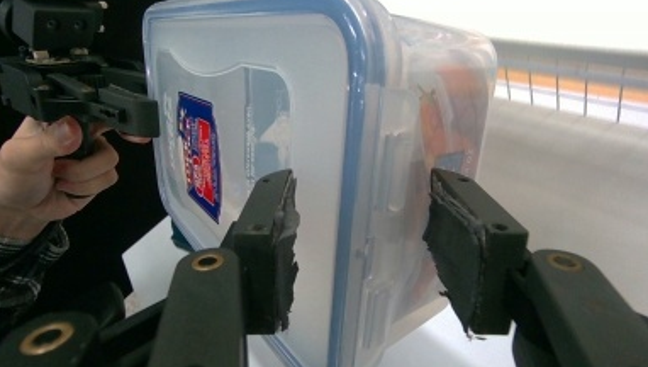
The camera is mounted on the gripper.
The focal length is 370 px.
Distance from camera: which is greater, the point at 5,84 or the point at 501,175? the point at 501,175
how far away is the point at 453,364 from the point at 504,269 23.4 cm
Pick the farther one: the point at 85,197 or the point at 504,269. the point at 85,197
